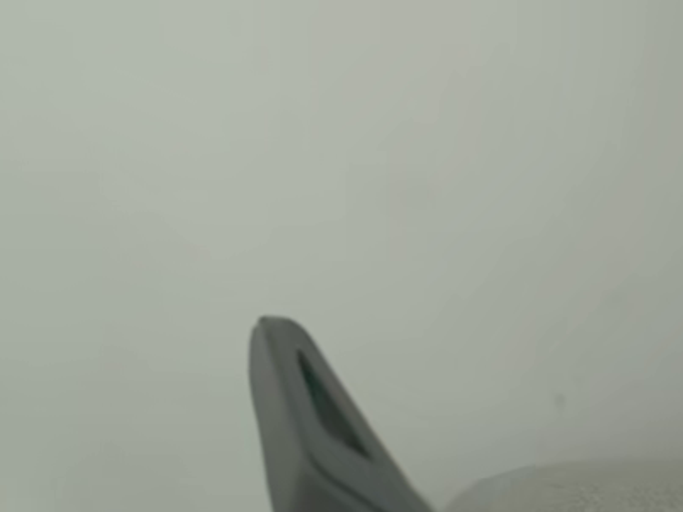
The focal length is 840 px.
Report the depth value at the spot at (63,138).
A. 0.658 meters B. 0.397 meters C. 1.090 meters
A.
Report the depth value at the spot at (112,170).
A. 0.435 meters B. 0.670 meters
B.
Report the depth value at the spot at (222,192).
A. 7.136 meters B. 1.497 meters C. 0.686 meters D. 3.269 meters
C.
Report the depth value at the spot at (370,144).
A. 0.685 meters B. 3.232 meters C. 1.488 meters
A.
